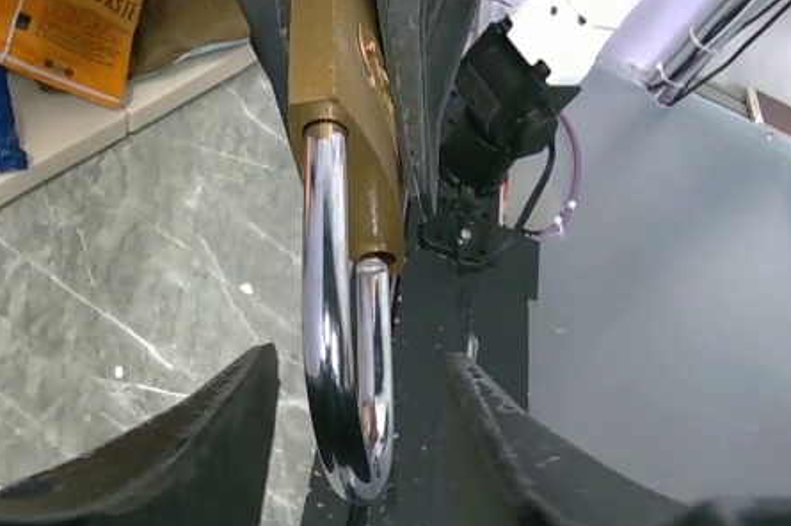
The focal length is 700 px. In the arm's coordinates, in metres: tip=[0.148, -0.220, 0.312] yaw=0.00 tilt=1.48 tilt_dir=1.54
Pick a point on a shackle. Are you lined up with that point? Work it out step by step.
Shackle: at (349, 299)
Spot straight below the gripper: (359, 366)
Offset right in the picture ≈ -0.012 m
Offset up in the picture ≈ -0.005 m (measured parallel to the ground, though from here the point appears above the landing spot)
Picture right, in the arm's axes = (cos(yaw), sin(yaw)) = (cos(0.00), sin(0.00)) = (1.000, 0.000)
Picture up, in the arm's axes = (-sin(yaw), cos(yaw)) = (0.000, 1.000)
Move = offset right * picture right + offset up * picture up = -0.012 * (1.000, 0.000) + (-0.005) * (0.000, 1.000) = (-0.012, -0.005) m
Target = tip + move = (0.148, -0.220) + (-0.012, -0.005) = (0.136, -0.225) m
Length of the move = sqrt((-0.012)^2 + (-0.005)^2) = 0.013 m
Lined up (within 0.02 m)? 0.013 < 0.02, so yes
